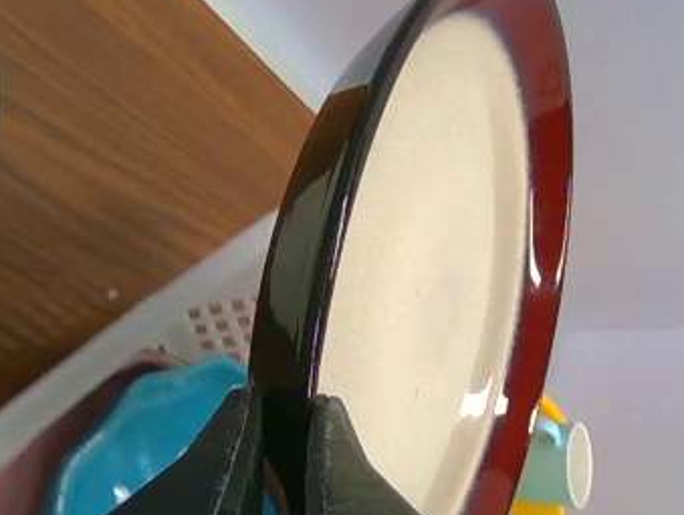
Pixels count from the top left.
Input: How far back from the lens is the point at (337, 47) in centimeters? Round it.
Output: approximately 60 cm
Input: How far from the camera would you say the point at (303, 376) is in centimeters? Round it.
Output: approximately 13 cm
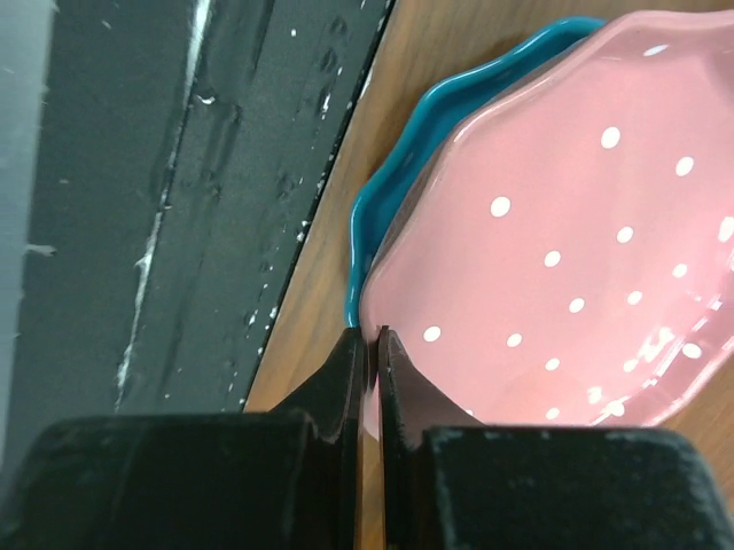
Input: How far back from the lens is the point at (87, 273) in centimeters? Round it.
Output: approximately 20 cm
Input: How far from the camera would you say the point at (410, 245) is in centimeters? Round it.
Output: approximately 14 cm
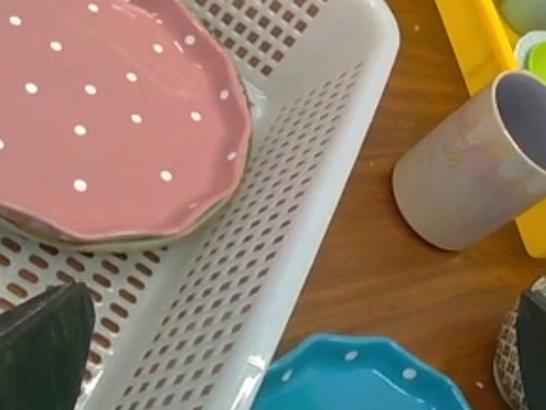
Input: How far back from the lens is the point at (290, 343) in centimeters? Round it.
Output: approximately 44 cm
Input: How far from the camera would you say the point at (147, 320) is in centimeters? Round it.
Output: approximately 39 cm
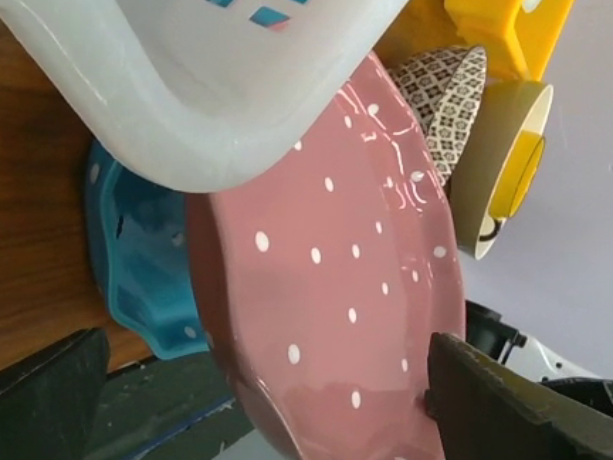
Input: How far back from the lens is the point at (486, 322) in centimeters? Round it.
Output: approximately 53 cm
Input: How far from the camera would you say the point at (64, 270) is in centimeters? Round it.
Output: approximately 22 cm
